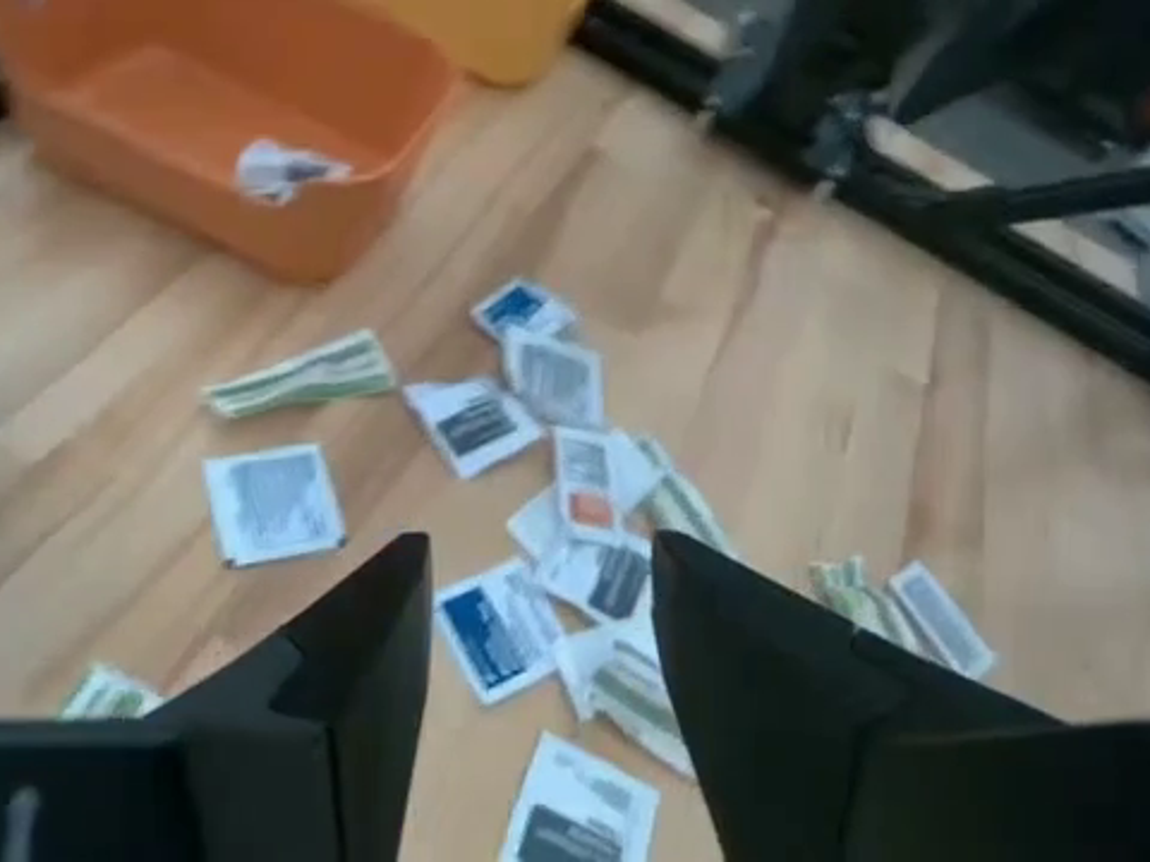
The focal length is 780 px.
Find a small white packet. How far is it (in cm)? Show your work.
Location: (274, 506)
Edges: (214, 515), (334, 494)
Size in the image = √((334 - 214)² + (515 - 494)²) = 122 px
Physical size ≈ 4.9 cm
Depth = focal length × physical size / size in the image = 780 × 4.9 / 122 = 31.3 cm
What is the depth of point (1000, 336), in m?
0.570
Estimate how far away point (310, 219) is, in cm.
34.5
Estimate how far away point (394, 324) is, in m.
0.394
